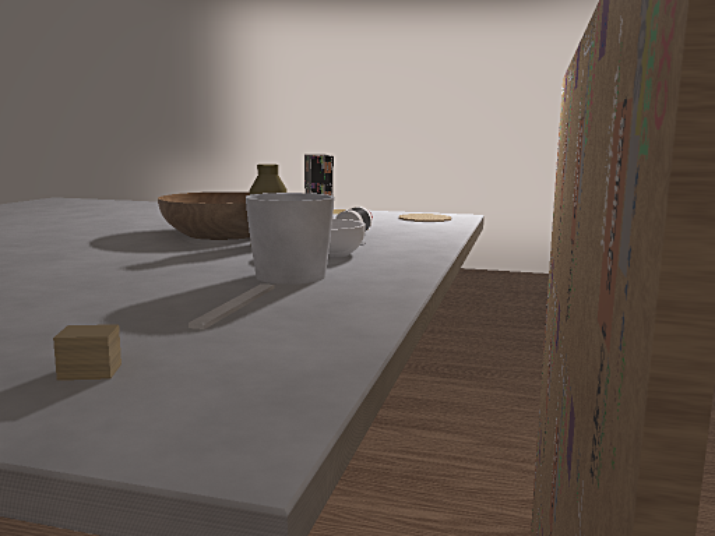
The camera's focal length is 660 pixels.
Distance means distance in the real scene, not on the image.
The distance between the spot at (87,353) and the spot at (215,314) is 15.2 centimetres.
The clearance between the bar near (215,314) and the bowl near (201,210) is 28.7 centimetres.
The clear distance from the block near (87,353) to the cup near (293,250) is 25.9 centimetres.
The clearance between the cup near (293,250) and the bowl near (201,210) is 19.1 centimetres.
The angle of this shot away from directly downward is 78°.
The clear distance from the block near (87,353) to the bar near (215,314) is 9.1 centimetres.
